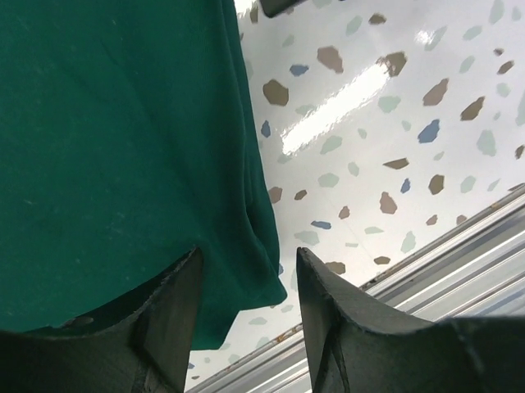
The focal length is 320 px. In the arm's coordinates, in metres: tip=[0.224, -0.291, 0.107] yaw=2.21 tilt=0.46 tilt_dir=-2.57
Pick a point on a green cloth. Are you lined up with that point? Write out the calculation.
Green cloth: pixel (130, 160)
Going straight down, the gripper lands at: (250, 219)
Offset right in the image ≈ -0.063 m
Offset up in the image ≈ 0.034 m
Image right, in the arm's axes = (cos(yaw), sin(yaw)) = (cos(2.21), sin(2.21)) = (-0.597, 0.803)
Image up, in the arm's axes = (-sin(yaw), cos(yaw)) = (-0.803, -0.597)
Move = offset right × image right + offset up × image up = -0.063 × (-0.597, 0.803) + 0.034 × (-0.803, -0.597) = (0.010, -0.071) m
Target = tip + move = (0.224, -0.291) + (0.010, -0.071) = (0.234, -0.362) m
Distance to move = √(0.010² + (-0.071)²) = 0.072 m
Lined up (within 0.02 m)? 0.072 ≥ 0.02, so no
